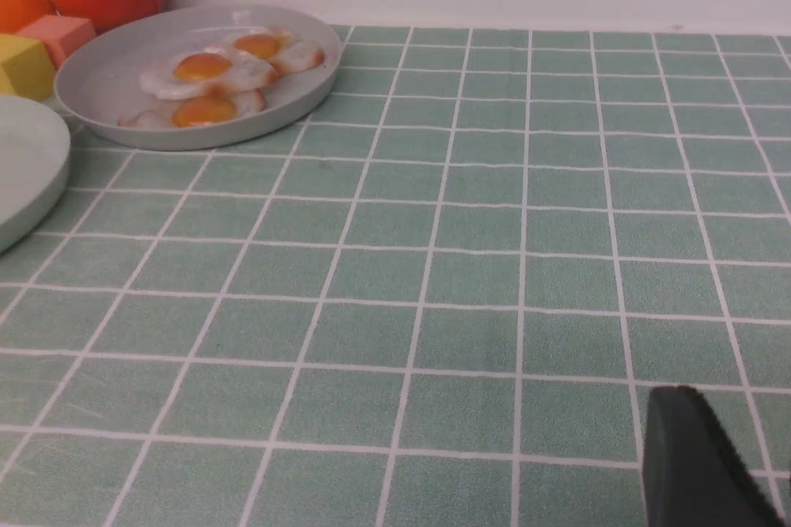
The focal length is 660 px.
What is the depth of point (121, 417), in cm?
27.3
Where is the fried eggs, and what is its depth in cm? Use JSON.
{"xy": [198, 69], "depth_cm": 44.9}
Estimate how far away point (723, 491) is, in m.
0.084
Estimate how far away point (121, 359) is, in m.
0.295
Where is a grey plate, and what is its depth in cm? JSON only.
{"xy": [94, 88], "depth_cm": 45.3}
